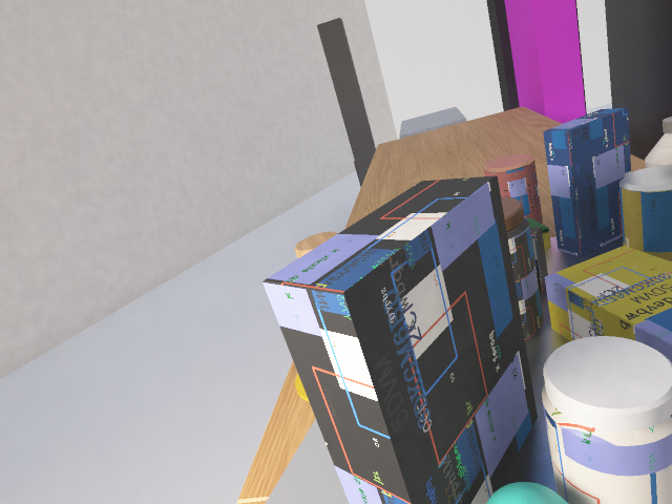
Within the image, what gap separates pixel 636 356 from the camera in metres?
0.250

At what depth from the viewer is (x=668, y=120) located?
512 millimetres

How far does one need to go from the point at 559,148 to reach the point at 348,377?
45.0 cm

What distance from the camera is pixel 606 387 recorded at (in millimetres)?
236

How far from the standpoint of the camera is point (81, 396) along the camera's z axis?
2.018m

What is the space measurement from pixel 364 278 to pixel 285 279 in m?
0.047

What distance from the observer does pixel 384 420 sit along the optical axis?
0.222m

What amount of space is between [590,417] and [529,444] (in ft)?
0.423

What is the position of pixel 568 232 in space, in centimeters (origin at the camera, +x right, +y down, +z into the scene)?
(30.2, -2.5, 57.7)

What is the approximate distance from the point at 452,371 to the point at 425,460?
5.1 cm

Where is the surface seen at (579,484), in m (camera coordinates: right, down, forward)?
(0.139, 0.133, 0.254)

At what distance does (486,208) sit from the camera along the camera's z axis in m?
0.284

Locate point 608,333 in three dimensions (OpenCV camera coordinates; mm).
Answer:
(229, 68, 371)

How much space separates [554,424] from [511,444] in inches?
3.46

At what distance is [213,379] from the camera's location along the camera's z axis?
71.57 inches

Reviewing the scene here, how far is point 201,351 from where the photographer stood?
2073 mm

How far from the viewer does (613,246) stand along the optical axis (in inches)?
22.61
